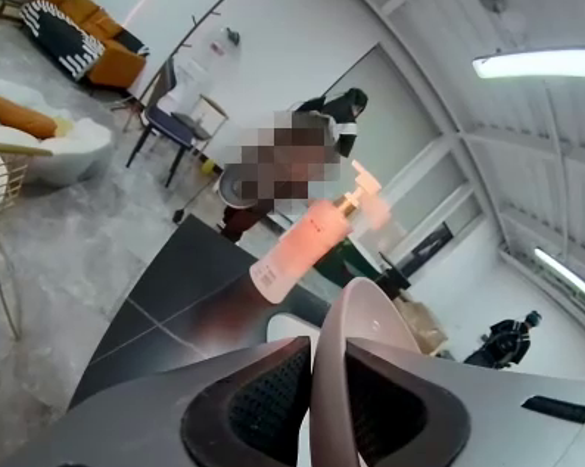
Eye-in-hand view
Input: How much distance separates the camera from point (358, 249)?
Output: It's 257.8 centimetres away.
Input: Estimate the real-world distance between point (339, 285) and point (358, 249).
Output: Close to 53.9 centimetres.
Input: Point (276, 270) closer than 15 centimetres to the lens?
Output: nope
